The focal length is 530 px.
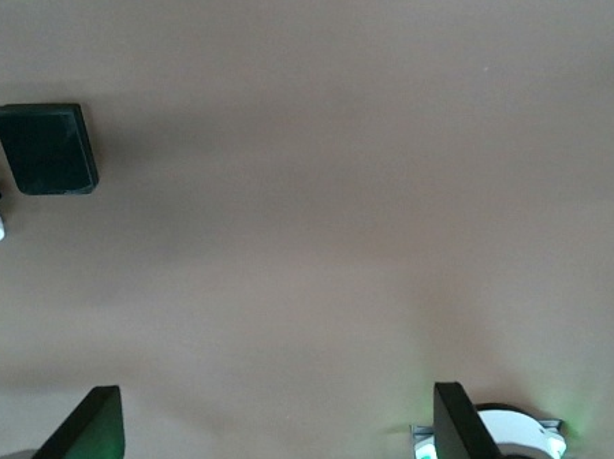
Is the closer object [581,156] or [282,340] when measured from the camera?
[581,156]

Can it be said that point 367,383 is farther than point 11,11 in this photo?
Yes

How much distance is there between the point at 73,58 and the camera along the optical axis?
427 mm

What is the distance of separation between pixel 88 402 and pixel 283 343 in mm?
476

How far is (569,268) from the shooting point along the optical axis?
1.746 ft

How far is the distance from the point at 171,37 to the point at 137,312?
1.013ft

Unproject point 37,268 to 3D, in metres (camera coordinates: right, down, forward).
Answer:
(-0.282, 0.040, 0.558)

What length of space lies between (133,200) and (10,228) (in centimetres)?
13.6

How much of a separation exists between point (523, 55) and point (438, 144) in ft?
0.32

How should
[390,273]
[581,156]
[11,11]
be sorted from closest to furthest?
[11,11] → [581,156] → [390,273]

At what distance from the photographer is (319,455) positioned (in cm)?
72.9

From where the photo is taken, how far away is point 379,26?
1.326ft

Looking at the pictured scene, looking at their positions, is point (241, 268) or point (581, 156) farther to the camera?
point (241, 268)

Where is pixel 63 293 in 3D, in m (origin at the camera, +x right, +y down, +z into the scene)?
(-0.262, 0.068, 0.576)

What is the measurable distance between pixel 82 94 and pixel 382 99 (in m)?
0.25

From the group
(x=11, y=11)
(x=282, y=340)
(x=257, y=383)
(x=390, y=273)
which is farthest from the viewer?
(x=257, y=383)

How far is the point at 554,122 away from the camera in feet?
1.46

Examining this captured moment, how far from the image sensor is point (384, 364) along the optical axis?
2.039ft

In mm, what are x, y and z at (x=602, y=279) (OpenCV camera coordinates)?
(303, 51, 539)

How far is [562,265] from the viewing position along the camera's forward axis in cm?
53.0

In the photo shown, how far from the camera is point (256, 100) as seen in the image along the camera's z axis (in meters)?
0.44

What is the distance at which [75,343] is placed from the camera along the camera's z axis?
621 mm

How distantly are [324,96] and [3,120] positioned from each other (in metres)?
0.27
